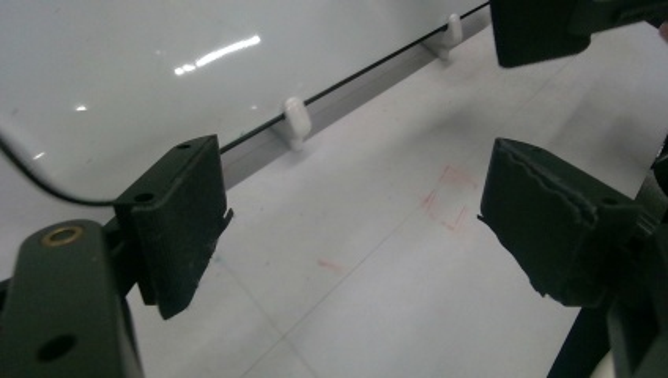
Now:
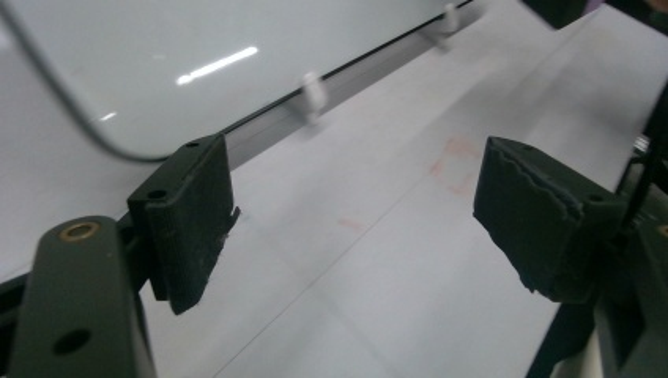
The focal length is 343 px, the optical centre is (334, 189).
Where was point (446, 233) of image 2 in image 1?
[436, 276]
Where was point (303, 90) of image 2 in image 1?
[286, 116]
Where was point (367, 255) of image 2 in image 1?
[348, 302]
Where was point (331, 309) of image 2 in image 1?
[304, 365]
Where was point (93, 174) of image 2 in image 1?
[53, 207]
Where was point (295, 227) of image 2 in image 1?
[270, 269]
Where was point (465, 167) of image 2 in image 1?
[461, 199]
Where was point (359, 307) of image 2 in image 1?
[335, 363]
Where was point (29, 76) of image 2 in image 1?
out of view
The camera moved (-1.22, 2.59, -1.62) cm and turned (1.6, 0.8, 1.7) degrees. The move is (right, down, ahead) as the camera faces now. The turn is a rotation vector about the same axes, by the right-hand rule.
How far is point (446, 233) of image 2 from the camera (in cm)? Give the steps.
In image 1: (436, 276)
Lens distortion: small
With the camera's turn undone = (436, 276) rotated by (-1.6, -0.8, -1.7) degrees = (434, 283)
Disparity in y = 283 − 233 = 50 px
Pixels from centre = 283 − 189 = 94 px
Depth = (focal length × move down − pixels from centre × move ahead) / disparity = (343 × 2.59 − 94 × (-1.62)) / 50 = (888.37 − (-152.28)) / 50 = 1040.65 / 50 = 20.8 cm
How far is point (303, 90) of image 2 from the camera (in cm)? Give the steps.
In image 1: (286, 116)
Lens distortion: small
With the camera's turn undone = (286, 116) rotated by (-1.6, -0.8, -1.7) degrees = (279, 127)
Disparity in y = 127 − 90 = 37 px
Pixels from centre = 127 − 189 = -62 px
Depth = (focal length × move down − pixels from centre × move ahead) / disparity = (343 × 2.59 − (-62) × (-1.62)) / 37 = (888.37 − 100.44) / 37 = 787.93 / 37 = 21.3 cm
